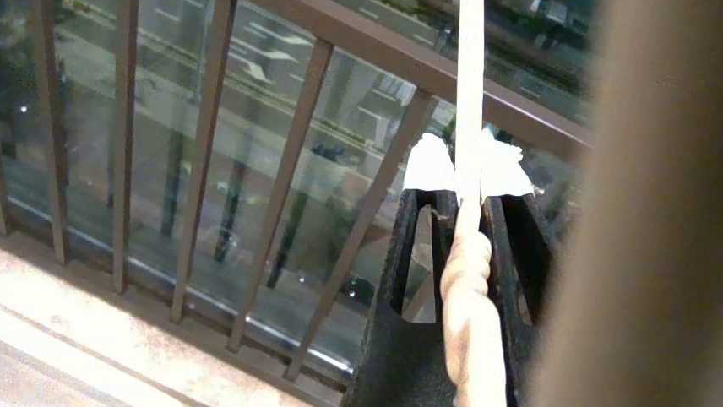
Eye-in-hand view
The distance from the camera to point <219, 286> is 43 inches.
The scene depth at point <323, 135> is 29 inches.
Ranking point <396, 58> and point <341, 328> by depth, the farther comes out as point <341, 328>.
Judging by eye, point <89, 198> is 42 inches from the camera.
Point <46, 230> sits 46 inches from the camera.
Point <200, 48> sits 29 inches from the camera.
